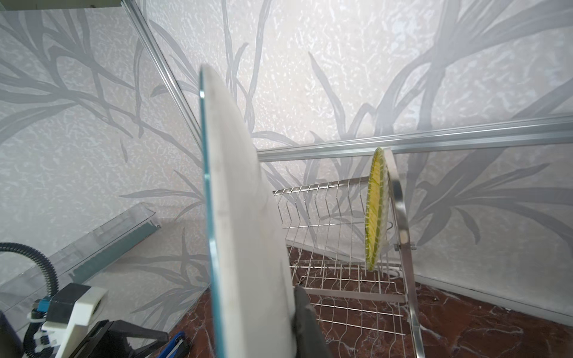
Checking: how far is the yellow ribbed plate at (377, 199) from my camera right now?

25 centimeters, roughly.

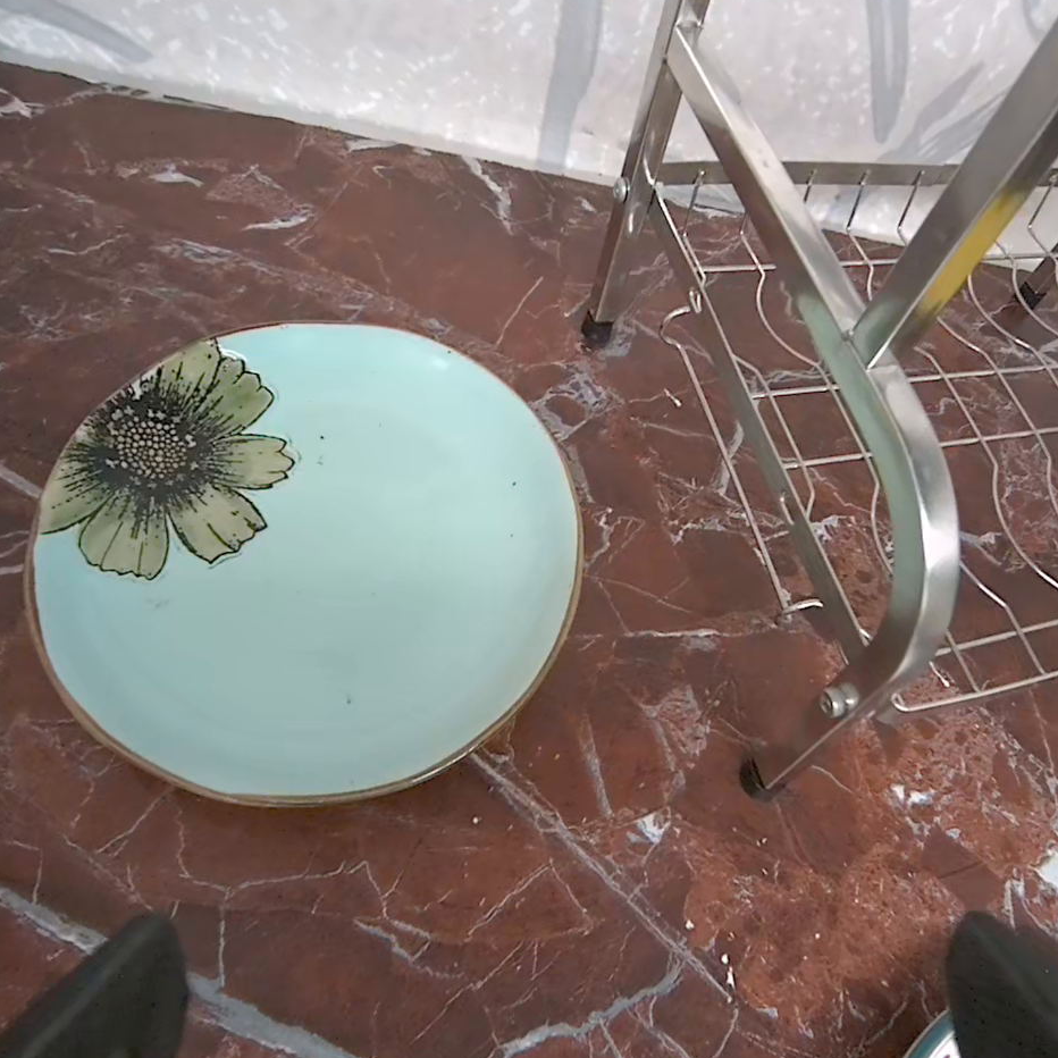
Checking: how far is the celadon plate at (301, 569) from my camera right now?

30 centimeters, roughly.

